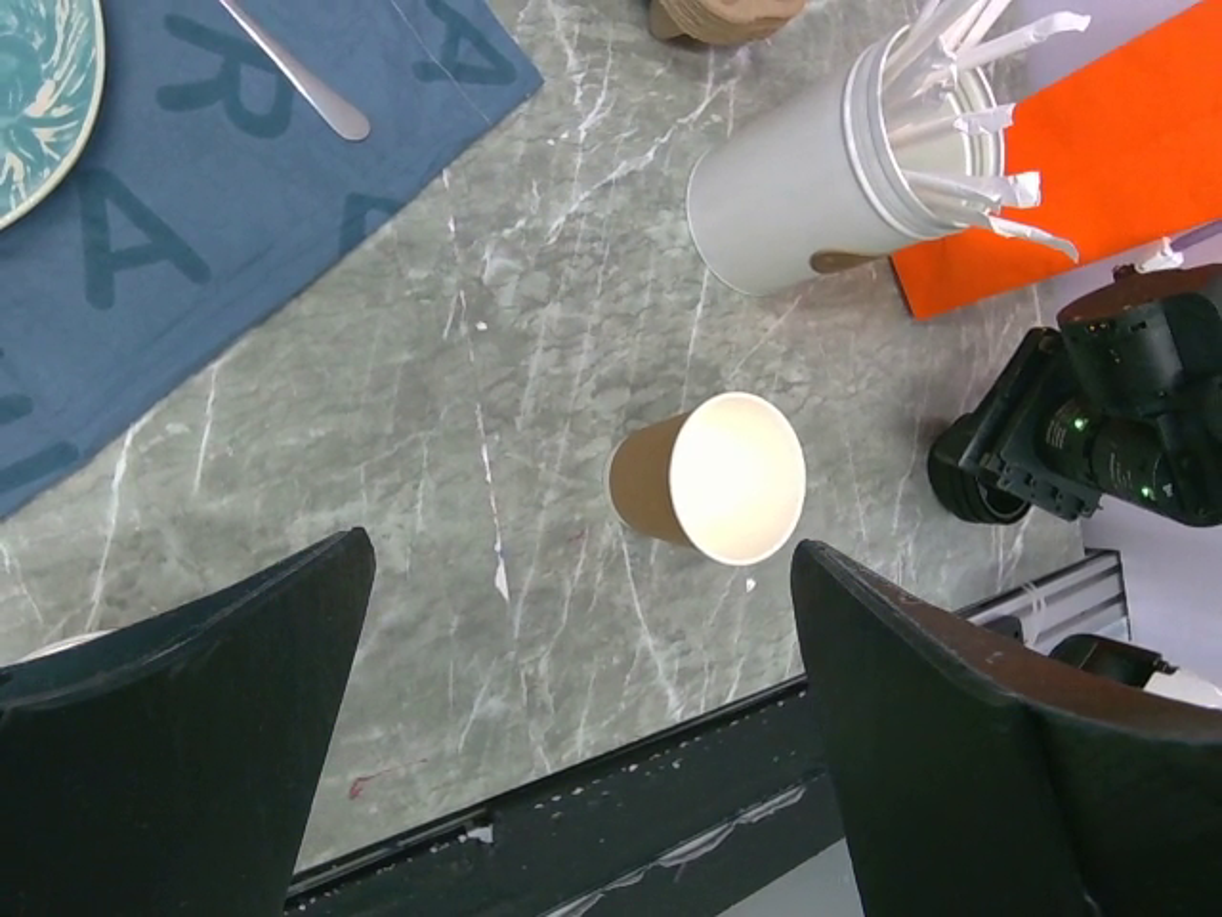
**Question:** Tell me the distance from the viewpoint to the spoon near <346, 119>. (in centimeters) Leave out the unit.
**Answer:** 37.4

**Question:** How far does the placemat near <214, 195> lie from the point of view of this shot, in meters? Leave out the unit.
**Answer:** 0.342

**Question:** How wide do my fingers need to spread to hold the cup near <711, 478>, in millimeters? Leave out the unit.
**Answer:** 104

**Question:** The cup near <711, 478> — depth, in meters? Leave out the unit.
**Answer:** 0.398

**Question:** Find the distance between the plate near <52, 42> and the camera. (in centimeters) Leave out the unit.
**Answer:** 29.9

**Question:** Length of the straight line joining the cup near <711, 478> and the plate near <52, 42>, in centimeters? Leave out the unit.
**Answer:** 34.5

